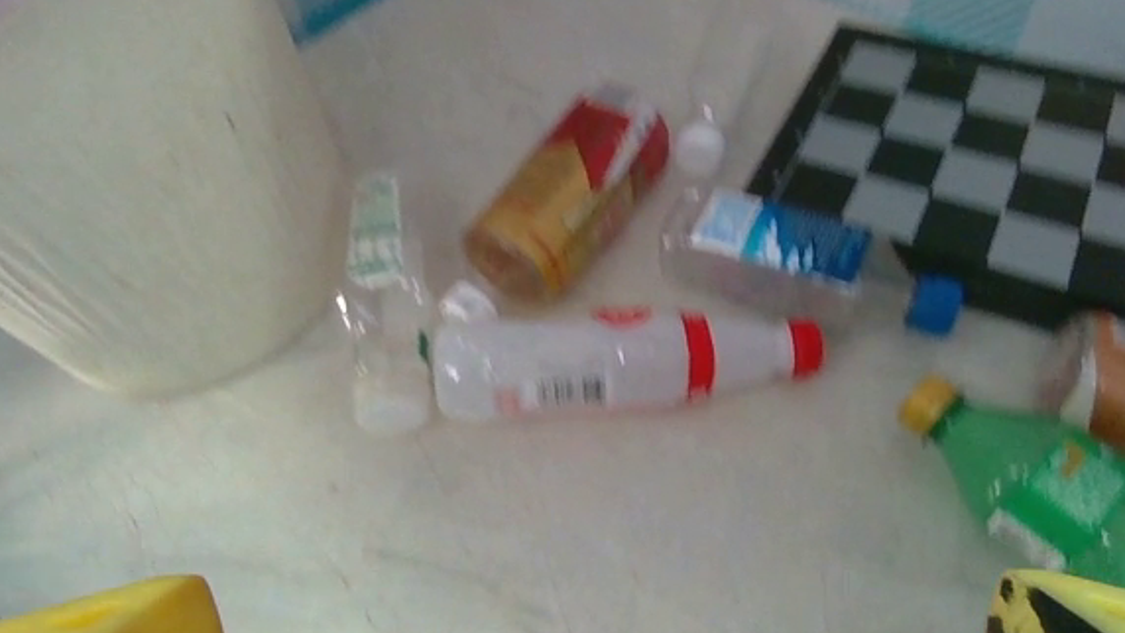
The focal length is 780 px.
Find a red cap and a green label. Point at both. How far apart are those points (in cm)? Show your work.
Red cap: at (809, 348), depth ≈ 40.9 cm
Green label: at (376, 227), depth ≈ 44.9 cm
Gap in the image plane ≈ 25.0 cm
Depth gap = 44.9 - 40.9 = 4.0 cm
Distance = √(gap in the image plane² + depth gap²) = √(25.0² + 4.0²) = 25.3 cm
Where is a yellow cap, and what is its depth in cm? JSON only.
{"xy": [929, 405], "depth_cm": 36.4}
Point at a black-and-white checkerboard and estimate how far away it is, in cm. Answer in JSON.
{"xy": [1031, 183], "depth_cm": 43.8}
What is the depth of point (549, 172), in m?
0.452
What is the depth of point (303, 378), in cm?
46.8
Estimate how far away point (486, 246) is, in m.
0.443
